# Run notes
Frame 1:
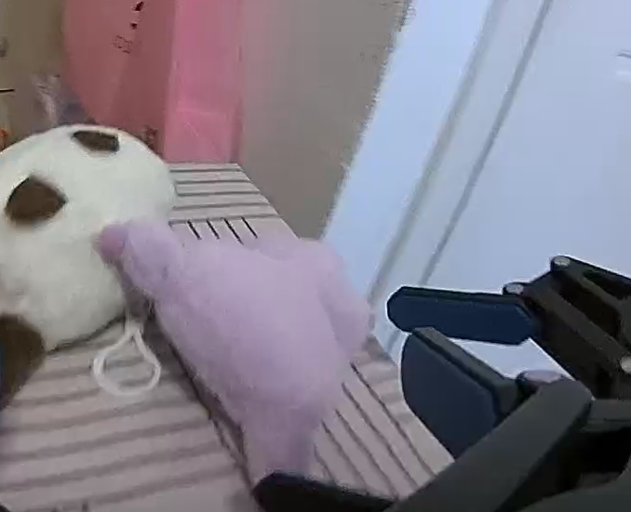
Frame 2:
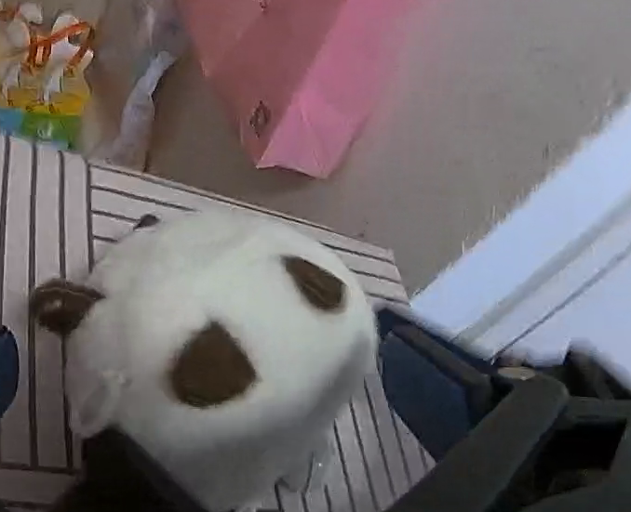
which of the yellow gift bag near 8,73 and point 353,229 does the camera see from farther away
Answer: The yellow gift bag near 8,73
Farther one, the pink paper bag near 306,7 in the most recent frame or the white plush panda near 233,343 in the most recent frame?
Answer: The pink paper bag
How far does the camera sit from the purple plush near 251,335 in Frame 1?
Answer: 21.9 centimeters
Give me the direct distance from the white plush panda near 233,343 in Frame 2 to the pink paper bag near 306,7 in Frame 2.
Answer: 47.6 centimeters
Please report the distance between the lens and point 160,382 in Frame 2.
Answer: 14.0 centimeters
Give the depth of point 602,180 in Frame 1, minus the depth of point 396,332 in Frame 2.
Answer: 62.1 centimeters
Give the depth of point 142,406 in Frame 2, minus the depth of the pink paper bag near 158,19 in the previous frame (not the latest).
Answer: -49.5 centimeters
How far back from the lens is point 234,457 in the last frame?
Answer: 14.7 centimeters
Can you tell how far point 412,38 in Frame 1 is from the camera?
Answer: 50.8 centimeters
